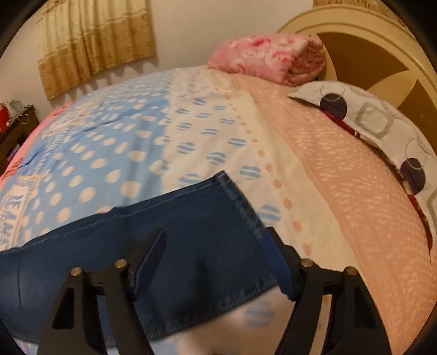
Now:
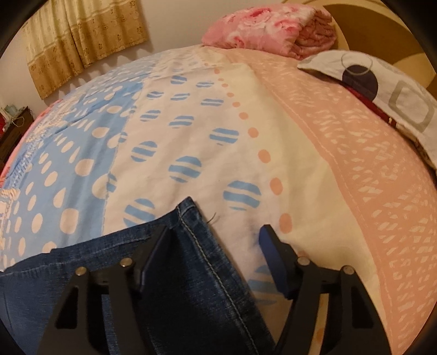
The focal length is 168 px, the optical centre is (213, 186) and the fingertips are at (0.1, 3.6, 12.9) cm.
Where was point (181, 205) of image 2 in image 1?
[218, 174]
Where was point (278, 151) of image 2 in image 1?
[270, 151]
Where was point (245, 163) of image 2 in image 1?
[250, 157]
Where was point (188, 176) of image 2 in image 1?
[219, 162]
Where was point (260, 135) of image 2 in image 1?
[258, 142]
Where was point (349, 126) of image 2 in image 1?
[318, 139]
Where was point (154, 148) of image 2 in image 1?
[194, 147]
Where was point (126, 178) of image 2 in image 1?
[176, 162]
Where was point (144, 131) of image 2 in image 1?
[182, 136]
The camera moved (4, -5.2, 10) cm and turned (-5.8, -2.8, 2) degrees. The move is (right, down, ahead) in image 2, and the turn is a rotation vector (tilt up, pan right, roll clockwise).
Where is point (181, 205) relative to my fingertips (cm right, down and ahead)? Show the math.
In image 1: (218, 174)
Lens distortion: small
Corrected for the turn = (218, 174) rotated by (5.8, 2.8, -2) degrees = (226, 156)
Shift in y = 156 - 205 = -49 px
Pixels from centre = 156 - 186 = -30 px
Depth = (focal length * move down - pixels from centre * move ahead) / shift = (168 * (-5.2) - (-30) * 10) / (-49) = (-873.6 - (-300)) / (-49) = -573.6 / (-49) = 11.7 cm
Right of the camera = (x - centre x) * depth / focal length = (181 - 213) * 11.7 / 168 = -2.2 cm
Down from the camera = (y - centre y) * depth / focal length = (205 - 186) * 11.7 / 168 = 1.3 cm
Offset = (right, down, depth) - fingertips = (-2.2, 1.3, 11.7) - (0.1, 3.6, 12.9) = (-2.3, -2.3, -1.2) cm
Between the fingers? no
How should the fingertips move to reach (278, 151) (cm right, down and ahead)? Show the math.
In image 1: (270, 151)
Lens distortion: too large to triangulate
Depth ~ 14.4 cm
Right of the camera ~ 6.1 cm
Down from the camera ~ -3.2 cm
Offset = (right, down, depth) - fingertips = (6.1, -3.2, 14.4) - (0.1, 3.6, 12.9) = (6.0, -6.8, 1.5) cm
Between the fingers? no
